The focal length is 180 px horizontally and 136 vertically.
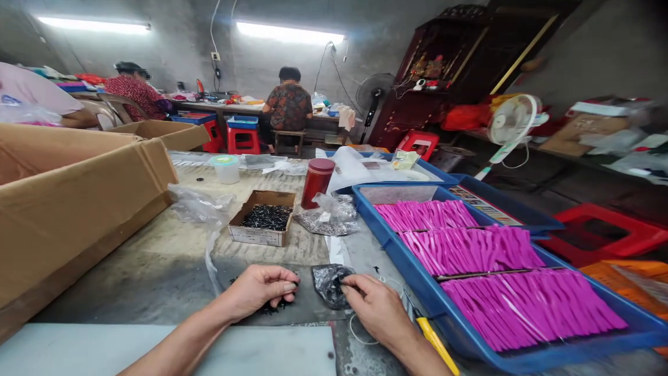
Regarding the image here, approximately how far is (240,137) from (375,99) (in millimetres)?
1795

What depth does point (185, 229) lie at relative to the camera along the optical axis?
364mm

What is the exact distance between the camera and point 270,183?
0.600m

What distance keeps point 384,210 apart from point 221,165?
0.484m

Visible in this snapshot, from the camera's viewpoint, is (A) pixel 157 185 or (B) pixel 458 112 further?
(B) pixel 458 112

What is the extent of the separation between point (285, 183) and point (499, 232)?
54.2 cm

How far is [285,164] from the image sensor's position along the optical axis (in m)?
0.718

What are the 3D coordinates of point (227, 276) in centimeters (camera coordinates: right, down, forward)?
(-18.9, 21.1, 29.8)

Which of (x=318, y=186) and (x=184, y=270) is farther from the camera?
(x=318, y=186)

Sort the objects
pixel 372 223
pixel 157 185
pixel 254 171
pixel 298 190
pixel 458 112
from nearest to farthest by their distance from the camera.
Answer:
pixel 157 185, pixel 372 223, pixel 298 190, pixel 254 171, pixel 458 112

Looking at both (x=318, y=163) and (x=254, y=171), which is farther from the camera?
(x=254, y=171)

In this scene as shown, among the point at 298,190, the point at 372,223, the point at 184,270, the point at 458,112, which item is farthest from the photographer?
the point at 458,112

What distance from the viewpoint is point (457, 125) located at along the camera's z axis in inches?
84.53

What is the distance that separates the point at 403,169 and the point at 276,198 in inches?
23.57

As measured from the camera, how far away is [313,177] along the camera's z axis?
0.426 meters

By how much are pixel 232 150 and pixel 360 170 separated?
1.838m

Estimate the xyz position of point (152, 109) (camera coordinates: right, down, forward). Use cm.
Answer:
(-183.0, -106.7, 154.2)

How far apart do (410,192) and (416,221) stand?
0.165 m

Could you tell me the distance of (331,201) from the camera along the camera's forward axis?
1.294ft

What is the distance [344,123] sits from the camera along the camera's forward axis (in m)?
2.184

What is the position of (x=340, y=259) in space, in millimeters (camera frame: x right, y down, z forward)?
(12, 194, 381)

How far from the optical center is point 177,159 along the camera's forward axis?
0.640 metres

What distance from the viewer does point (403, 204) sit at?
496mm
